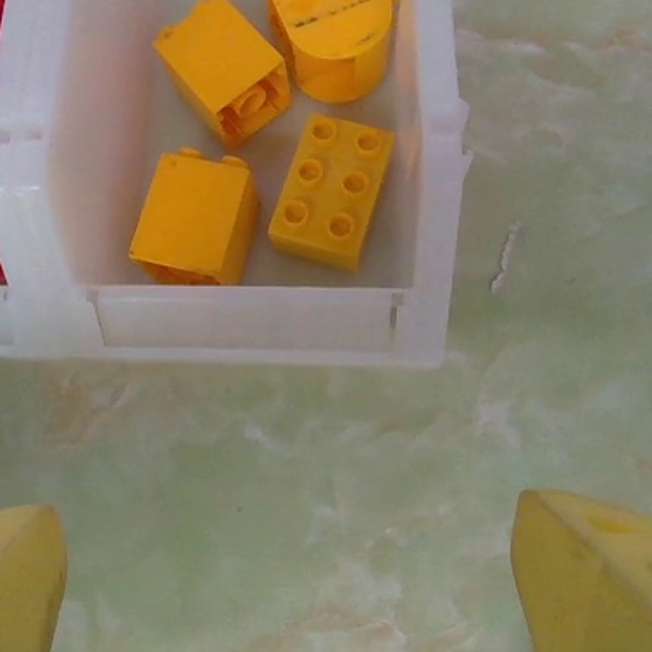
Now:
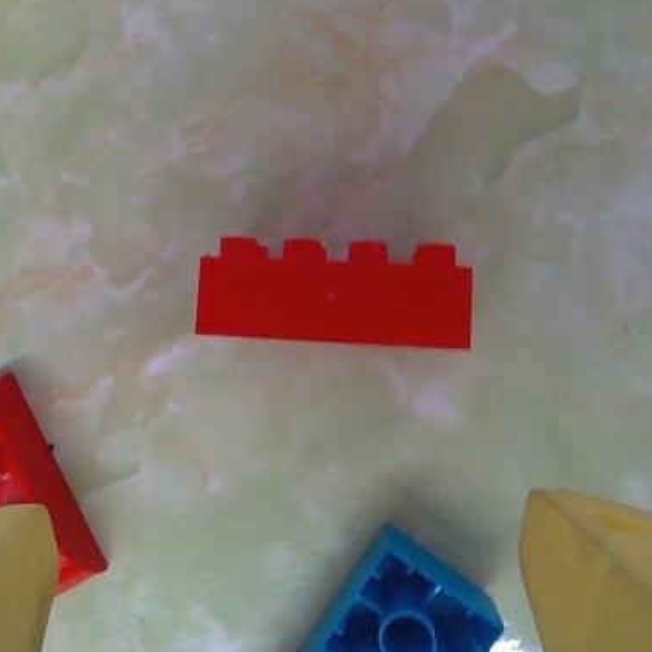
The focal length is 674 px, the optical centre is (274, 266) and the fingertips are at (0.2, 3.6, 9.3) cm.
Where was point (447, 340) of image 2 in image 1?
out of view
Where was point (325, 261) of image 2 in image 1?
out of view
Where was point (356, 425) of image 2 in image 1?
out of view
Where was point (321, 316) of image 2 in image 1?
out of view
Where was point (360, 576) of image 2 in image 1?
out of view
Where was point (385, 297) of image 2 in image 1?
out of view
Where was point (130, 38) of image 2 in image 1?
[480, 425]
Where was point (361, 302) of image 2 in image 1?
out of view
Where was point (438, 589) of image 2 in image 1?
out of view
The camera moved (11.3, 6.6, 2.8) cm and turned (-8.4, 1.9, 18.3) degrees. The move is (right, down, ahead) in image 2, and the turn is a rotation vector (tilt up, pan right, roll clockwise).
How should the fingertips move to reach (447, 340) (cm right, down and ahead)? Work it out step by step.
In image 1: out of view, so can't triangulate
Depth ≈ 15.1 cm
Right of the camera = (x − centre x) × depth ÷ focal length = (447 − 274) × 15.1 ÷ 674 = 3.9 cm
Down from the camera = (y − centre y) × depth ÷ focal length = (340 − 266) × 15.1 ÷ 674 = 1.7 cm
From the fingertips = (right, down, depth) − fingertips = (3.9, 1.7, 15.1) − (0.2, 3.6, 9.3) = (3.7, -1.9, 5.8) cm
Between the fingers? no
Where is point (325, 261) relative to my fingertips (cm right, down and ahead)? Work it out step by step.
In image 1: out of view, so can't triangulate
Depth ≈ 15.7 cm
Right of the camera = (x − centre x) × depth ÷ focal length = (325 − 274) × 15.7 ÷ 674 = 1.2 cm
Down from the camera = (y − centre y) × depth ÷ focal length = (261 − 266) × 15.7 ÷ 674 = -0.1 cm
From the fingertips = (right, down, depth) − fingertips = (1.2, -0.1, 15.7) − (0.2, 3.6, 9.3) = (1.0, -3.7, 6.4) cm
Between the fingers? no
